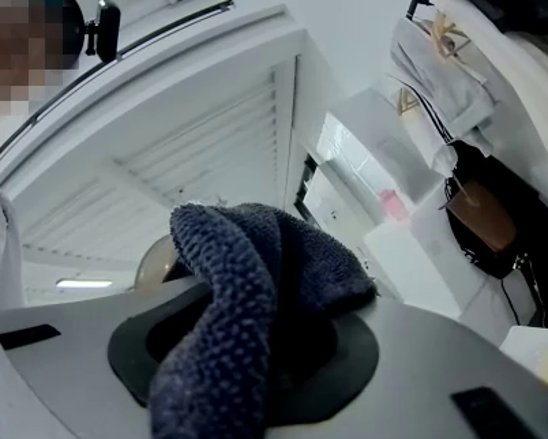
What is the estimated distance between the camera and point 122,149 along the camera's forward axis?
123.4 cm

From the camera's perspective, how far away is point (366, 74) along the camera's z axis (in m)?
0.997

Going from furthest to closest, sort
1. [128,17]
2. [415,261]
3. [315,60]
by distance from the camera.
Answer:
[128,17], [315,60], [415,261]

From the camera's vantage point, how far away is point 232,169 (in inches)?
116.00

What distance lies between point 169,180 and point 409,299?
2.574 m

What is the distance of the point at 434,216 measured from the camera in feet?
2.628

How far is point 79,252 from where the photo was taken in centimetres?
254.6

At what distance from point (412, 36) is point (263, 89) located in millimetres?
1661

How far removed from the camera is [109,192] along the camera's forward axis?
1.877 m

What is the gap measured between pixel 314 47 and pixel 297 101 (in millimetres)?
734

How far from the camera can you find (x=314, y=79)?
1445 mm

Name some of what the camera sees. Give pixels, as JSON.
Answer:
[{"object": "bowl", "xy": [153, 262]}, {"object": "cloth", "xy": [239, 296]}]

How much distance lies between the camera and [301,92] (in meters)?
1.733

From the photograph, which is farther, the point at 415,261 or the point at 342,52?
the point at 342,52

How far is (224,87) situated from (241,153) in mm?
1450

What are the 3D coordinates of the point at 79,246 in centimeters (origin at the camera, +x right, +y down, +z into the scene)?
(-286.7, 56.4, 238.2)

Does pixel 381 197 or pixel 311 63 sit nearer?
pixel 381 197

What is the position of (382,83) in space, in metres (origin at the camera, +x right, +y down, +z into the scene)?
(0.644, -0.730, 0.949)
